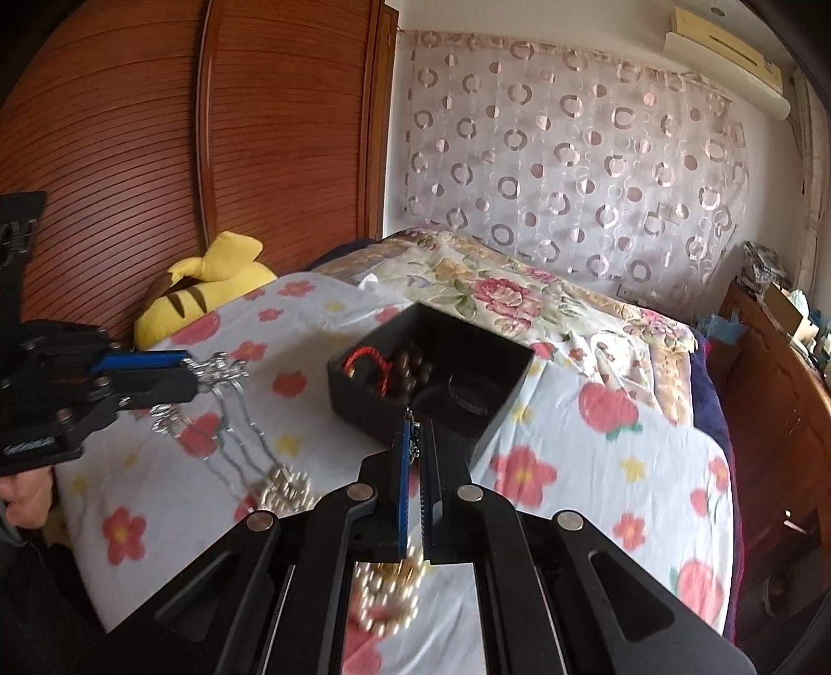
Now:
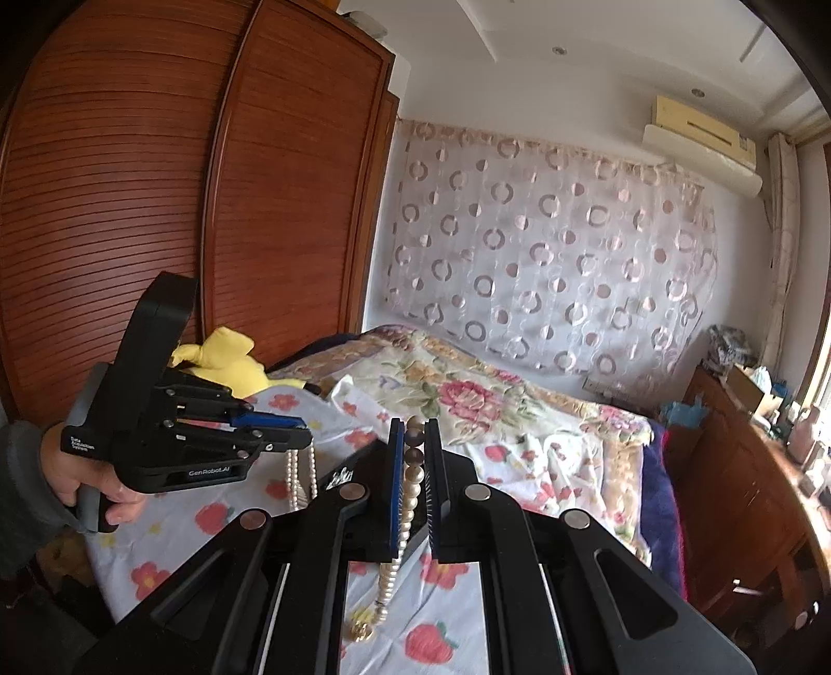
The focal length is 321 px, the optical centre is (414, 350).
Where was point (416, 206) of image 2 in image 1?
[429, 112]
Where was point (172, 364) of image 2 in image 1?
[171, 281]
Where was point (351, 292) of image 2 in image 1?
[368, 195]
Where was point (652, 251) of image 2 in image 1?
[682, 157]
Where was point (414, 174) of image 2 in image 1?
[423, 81]
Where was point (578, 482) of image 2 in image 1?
[631, 384]
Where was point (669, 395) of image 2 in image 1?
[705, 308]
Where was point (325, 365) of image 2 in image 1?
[347, 269]
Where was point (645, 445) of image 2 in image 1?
[691, 353]
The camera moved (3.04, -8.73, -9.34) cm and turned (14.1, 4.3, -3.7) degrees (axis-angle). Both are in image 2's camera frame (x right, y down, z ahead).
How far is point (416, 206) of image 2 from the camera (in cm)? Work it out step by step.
Match in image 1: (429, 112)
Lens distortion: too large to triangulate
Depth ~ 215.3 cm
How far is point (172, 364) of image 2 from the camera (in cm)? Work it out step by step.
Match in image 1: (171, 281)
Lens distortion: too large to triangulate
Depth ~ 60.9 cm
